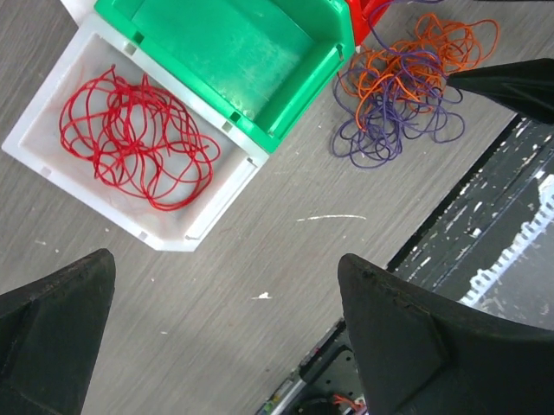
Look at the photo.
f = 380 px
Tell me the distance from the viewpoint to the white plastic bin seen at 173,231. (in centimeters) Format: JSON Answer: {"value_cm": 34.6}
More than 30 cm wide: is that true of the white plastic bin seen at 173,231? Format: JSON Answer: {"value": false}
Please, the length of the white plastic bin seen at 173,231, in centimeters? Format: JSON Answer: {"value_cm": 18.0}
